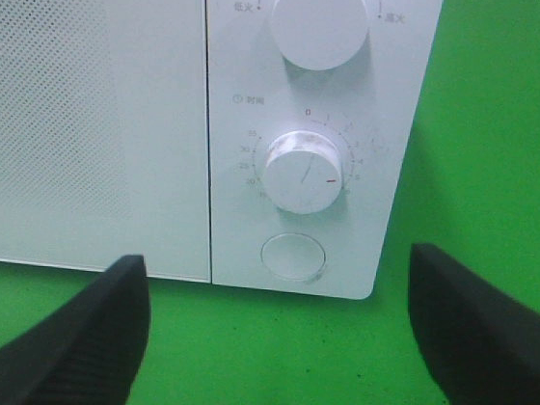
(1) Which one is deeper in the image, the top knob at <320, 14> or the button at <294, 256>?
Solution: the button
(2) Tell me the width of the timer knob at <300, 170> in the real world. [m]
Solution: 0.04 m
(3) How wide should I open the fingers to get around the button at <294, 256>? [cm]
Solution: 3 cm
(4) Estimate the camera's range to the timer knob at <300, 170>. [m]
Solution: 0.22 m
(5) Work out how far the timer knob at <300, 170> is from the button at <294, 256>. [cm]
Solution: 7 cm
